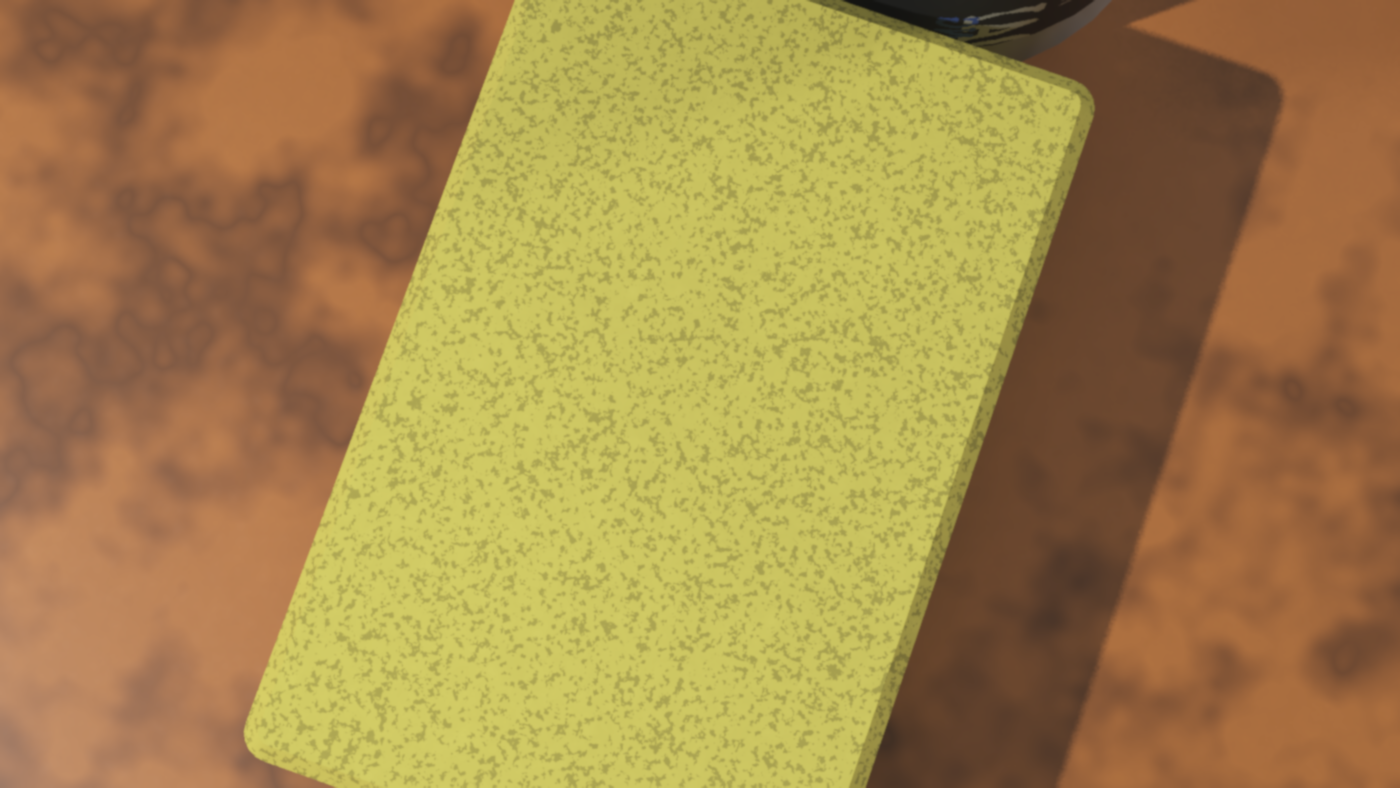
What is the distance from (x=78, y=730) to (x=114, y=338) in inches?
2.10

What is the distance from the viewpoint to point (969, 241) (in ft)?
1.052

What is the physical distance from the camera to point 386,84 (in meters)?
0.363

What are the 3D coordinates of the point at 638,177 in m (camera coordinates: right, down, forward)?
(-0.008, -0.027, 0.322)

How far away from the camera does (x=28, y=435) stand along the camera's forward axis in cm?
35.7

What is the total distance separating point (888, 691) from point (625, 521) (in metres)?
0.038

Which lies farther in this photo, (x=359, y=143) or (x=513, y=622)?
(x=359, y=143)

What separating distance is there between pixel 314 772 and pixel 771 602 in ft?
0.191

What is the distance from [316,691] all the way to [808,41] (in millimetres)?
100

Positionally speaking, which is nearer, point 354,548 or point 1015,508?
point 354,548

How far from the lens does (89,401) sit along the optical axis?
35.7 cm

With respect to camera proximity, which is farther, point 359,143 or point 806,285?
point 359,143

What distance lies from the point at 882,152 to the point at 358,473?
0.075m

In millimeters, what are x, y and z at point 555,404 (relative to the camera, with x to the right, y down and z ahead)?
(-18, 1, 318)

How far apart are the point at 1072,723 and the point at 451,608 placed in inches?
3.54

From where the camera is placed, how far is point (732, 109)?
0.323 m

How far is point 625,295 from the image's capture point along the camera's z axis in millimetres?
320

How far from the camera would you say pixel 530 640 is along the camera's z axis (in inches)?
12.37

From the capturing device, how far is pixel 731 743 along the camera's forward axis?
313 millimetres

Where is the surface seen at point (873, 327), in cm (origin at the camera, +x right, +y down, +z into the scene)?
(2.1, -0.8, 31.9)

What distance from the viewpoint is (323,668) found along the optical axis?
0.314 m
